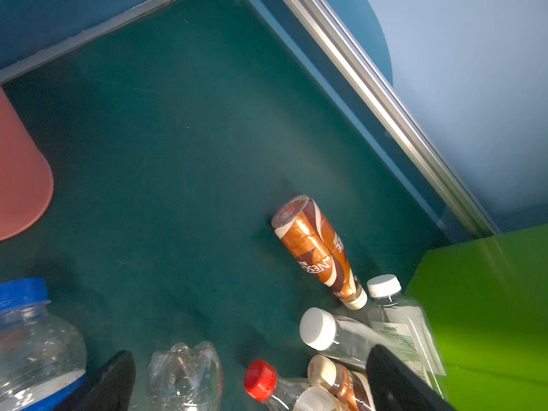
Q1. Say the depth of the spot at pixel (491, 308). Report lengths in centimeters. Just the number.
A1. 29.4

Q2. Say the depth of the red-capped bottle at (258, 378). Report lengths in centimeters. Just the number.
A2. 19.7

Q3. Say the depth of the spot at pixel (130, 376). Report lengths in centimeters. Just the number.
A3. 7.7

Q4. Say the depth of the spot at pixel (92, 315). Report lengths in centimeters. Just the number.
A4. 17.4

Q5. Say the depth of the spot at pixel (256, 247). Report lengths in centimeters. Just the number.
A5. 28.1

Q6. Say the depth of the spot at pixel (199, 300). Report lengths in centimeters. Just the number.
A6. 22.6

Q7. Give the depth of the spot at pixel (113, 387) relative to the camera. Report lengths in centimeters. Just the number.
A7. 6.5

